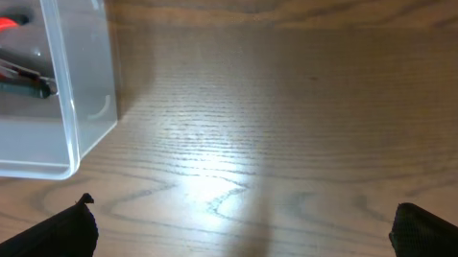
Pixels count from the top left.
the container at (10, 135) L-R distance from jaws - left by 0.28 m
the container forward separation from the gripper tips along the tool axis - 0.25 m
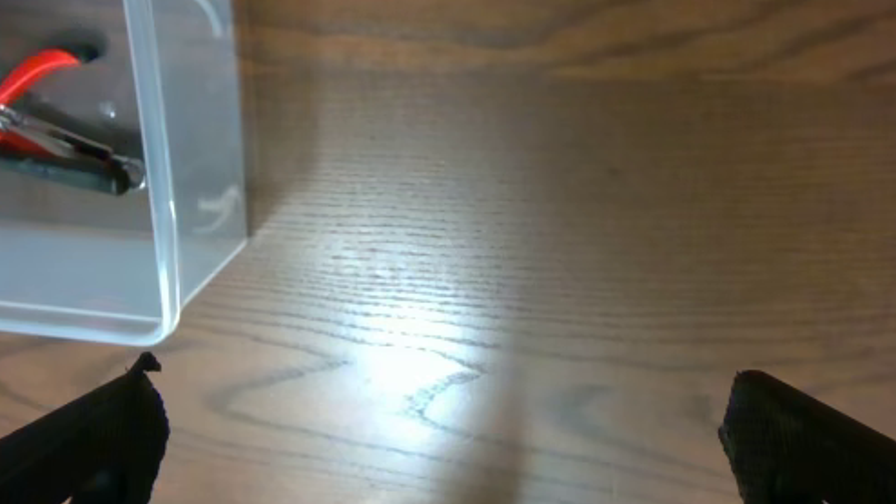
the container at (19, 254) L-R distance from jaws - left by 0.26 m
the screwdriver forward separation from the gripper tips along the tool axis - 0.25 m
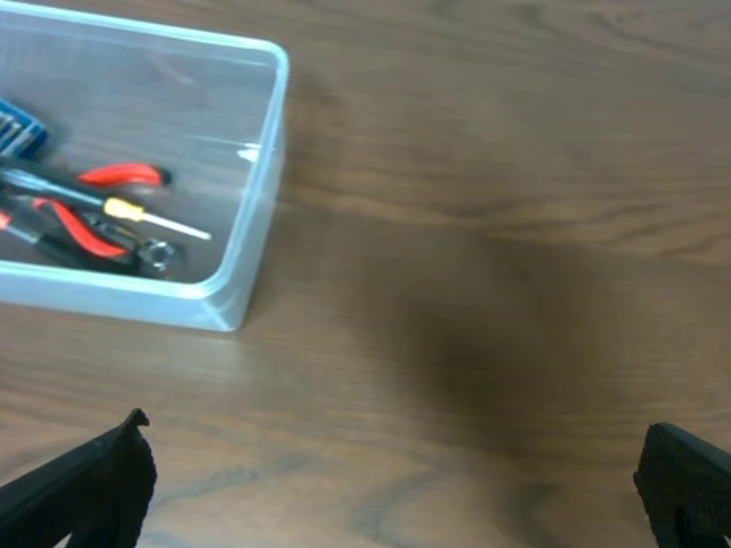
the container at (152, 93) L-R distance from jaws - left by 0.18 m
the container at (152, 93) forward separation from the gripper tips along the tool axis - 0.33 m
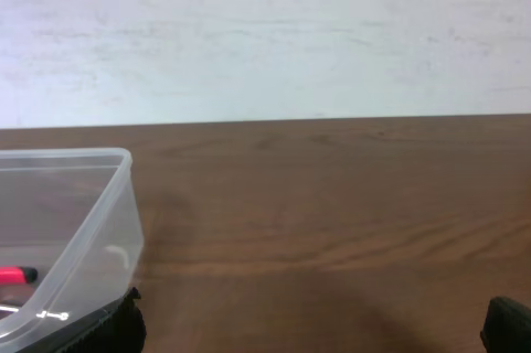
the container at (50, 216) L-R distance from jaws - left by 0.25 m
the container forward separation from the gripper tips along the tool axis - 0.22 m
